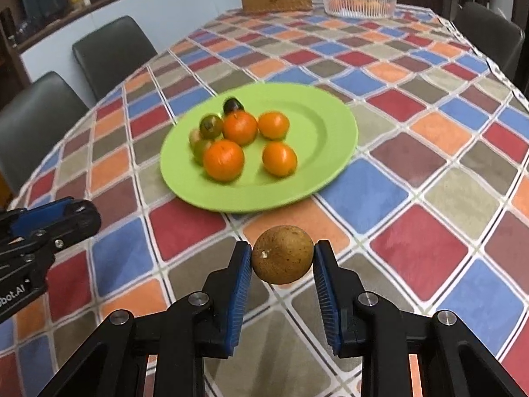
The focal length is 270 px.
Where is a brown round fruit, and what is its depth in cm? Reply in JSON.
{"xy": [284, 254], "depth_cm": 10.8}
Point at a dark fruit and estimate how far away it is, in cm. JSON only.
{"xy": [233, 104], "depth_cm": 32.3}
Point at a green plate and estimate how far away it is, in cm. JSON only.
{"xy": [322, 137], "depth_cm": 28.2}
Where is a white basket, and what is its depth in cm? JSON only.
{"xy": [359, 1], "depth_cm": 65.5}
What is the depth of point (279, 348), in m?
0.15
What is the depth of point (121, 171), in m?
0.30
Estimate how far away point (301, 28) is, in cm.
63.5
